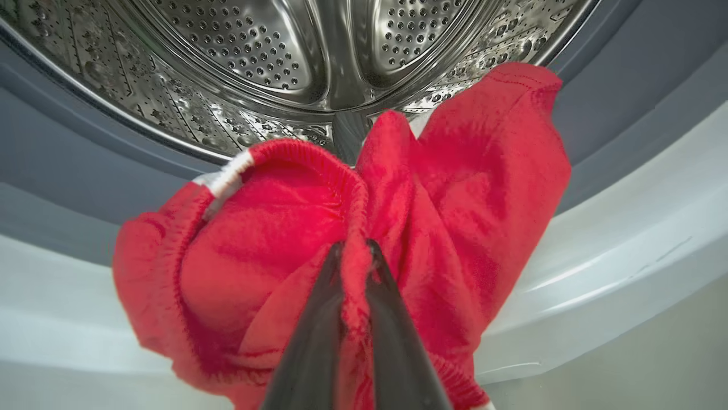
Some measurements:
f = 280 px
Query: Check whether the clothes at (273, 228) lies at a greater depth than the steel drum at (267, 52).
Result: no
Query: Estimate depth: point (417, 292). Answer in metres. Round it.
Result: ~0.11m
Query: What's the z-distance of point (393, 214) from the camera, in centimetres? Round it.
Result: ~11cm
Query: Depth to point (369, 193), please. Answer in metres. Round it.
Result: ~0.11m
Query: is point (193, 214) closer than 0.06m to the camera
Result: no
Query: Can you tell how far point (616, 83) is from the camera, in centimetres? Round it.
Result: ~11cm
